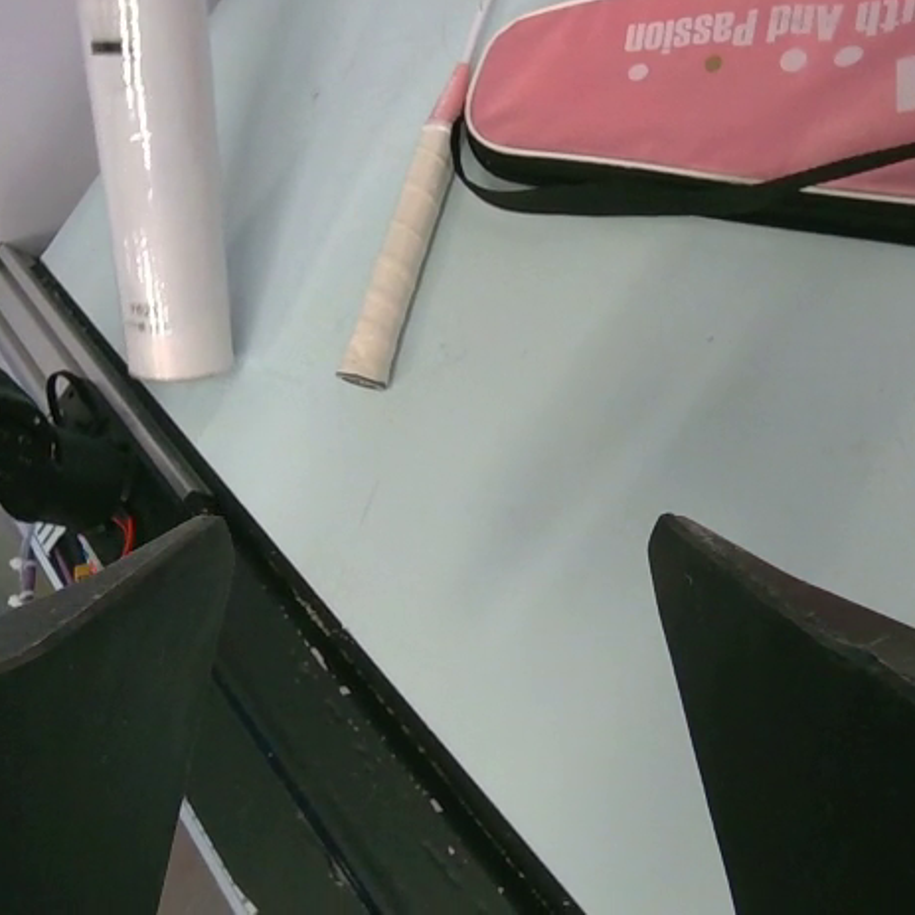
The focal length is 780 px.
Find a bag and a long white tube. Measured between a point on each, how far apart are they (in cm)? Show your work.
Bag: at (878, 103), depth ≈ 34.4 cm
Long white tube: at (145, 14), depth ≈ 39.7 cm
Difference in the image plane ≈ 35.8 cm
Depth difference = 39.7 - 34.4 = 5.3 cm
Straight-line distance = √(difference in the image plane² + depth difference²) = √(35.8² + 5.3²) = 36.2 cm
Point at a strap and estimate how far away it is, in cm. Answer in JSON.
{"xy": [631, 192], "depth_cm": 38.9}
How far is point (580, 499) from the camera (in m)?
0.38
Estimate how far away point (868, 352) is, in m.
0.33
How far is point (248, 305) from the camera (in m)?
0.53
